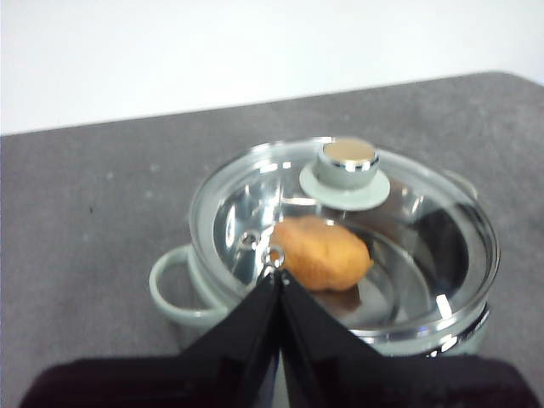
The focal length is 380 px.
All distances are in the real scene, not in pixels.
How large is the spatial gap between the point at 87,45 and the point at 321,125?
0.43 metres

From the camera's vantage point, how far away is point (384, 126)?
75.4 cm

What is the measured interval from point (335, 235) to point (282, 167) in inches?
3.61

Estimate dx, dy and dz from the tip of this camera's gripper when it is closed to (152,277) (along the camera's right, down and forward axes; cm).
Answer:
(-9.0, 2.5, 14.3)

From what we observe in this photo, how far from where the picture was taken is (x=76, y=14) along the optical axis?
61.7cm

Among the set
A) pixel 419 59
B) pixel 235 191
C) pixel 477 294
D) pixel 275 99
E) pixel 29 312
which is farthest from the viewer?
pixel 419 59

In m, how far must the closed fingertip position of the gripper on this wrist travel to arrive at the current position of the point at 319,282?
0.21

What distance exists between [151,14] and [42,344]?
53.9 cm

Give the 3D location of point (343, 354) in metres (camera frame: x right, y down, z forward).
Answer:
(0.013, 0.030, 0.078)

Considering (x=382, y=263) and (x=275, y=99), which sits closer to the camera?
(x=382, y=263)

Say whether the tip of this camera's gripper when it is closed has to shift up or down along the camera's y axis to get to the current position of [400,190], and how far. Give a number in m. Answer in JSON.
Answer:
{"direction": "up", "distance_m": 0.040}

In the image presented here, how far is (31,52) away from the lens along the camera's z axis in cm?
62.4

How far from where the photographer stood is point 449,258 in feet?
1.12

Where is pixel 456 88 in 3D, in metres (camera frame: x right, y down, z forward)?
(0.424, -0.277, 0.926)

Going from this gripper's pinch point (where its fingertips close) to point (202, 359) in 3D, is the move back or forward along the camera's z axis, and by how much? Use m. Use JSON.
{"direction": "back", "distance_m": 0.076}

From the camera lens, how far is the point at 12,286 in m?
0.42

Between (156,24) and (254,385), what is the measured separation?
70.9 centimetres

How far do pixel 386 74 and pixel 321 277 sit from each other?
0.71 metres

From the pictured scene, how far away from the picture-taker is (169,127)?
72.2cm

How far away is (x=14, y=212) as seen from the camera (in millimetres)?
516

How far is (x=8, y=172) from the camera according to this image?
59.1 centimetres

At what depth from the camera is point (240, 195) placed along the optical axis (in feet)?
1.20

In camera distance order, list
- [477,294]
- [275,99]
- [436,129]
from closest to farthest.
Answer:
[477,294] < [436,129] < [275,99]

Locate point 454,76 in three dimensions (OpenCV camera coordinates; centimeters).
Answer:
(45.0, -32.7, 99.4)

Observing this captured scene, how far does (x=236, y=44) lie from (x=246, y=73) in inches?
2.35

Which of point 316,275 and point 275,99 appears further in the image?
point 275,99

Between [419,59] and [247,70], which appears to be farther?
[419,59]
